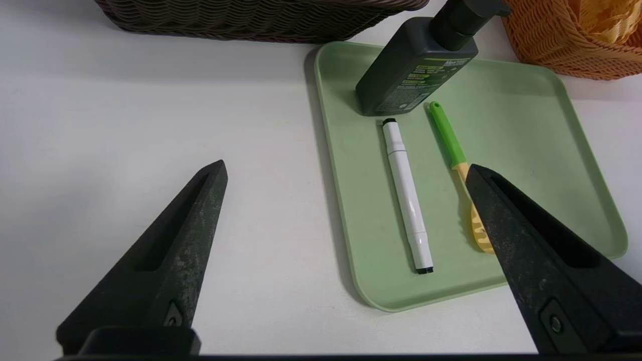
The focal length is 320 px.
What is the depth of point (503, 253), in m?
0.100
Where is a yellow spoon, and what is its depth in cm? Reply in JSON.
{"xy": [460, 166], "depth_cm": 34.0}
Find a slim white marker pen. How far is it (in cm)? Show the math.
Pixel: (397, 156)
Endpoints: (388, 118), (426, 273)
Apparent size = sqrt((426 - 388)^2 + (273 - 118)^2) = 160 px
True size ≈ 15.2 cm
Depth = focal length * true size / apparent size = 320 * 15.2 / 160 = 30.4 cm
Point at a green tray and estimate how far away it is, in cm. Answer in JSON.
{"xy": [504, 101], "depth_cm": 42.3}
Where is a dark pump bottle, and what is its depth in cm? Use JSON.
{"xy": [431, 48], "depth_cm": 24.5}
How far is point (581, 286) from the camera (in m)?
0.070
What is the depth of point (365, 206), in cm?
30.0
